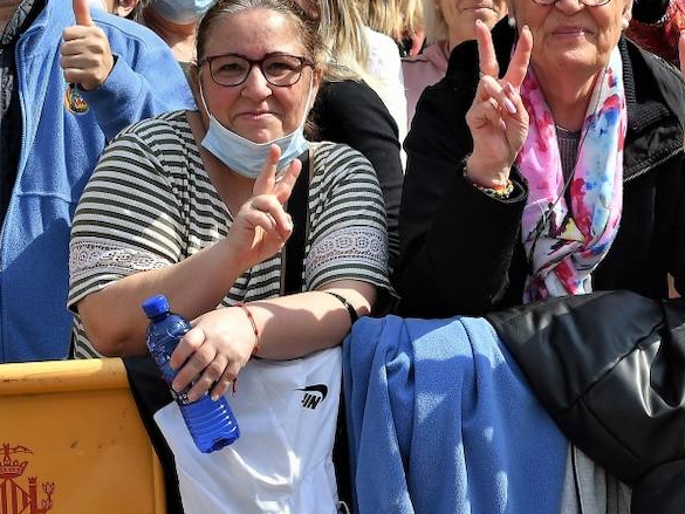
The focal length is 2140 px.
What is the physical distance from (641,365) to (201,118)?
0.99 metres

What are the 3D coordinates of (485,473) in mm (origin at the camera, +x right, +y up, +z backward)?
(252, -382, -3788)

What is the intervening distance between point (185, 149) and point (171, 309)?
387mm

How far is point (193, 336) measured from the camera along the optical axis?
12.1 feet

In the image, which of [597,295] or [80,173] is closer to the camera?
[597,295]

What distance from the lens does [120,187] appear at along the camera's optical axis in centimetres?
403

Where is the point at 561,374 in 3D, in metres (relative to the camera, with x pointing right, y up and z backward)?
(0.39, -0.21, -3.80)

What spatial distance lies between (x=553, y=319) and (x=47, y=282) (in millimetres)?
1225

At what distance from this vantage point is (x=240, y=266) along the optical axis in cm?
379

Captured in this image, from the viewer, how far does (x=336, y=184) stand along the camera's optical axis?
13.5 feet

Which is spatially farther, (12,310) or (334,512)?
(12,310)

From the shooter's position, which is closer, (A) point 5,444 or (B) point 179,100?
(A) point 5,444

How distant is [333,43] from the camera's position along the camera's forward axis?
4813 mm

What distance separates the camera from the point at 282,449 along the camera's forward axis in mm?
3814

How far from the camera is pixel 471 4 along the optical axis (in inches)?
222

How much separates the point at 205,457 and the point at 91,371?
0.26 metres

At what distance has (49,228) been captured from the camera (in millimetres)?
4583

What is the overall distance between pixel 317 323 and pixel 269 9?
0.65 m

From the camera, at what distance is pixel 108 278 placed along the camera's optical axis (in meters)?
3.95

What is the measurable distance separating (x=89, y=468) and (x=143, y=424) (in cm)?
13

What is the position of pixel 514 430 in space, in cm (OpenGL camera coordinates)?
(31, -31, -381)
